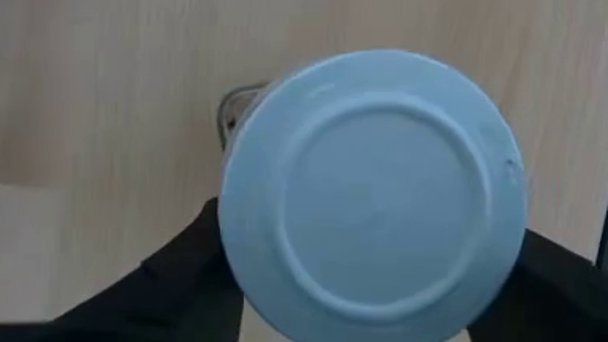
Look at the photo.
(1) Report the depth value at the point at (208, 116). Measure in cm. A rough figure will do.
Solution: 17 cm
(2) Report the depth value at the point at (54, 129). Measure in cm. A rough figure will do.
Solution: 30 cm
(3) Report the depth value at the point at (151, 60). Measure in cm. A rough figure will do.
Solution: 17 cm
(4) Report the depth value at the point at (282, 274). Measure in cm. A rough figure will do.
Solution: 8 cm
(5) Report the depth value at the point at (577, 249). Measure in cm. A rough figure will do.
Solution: 20 cm
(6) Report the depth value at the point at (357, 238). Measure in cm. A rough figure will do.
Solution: 8 cm
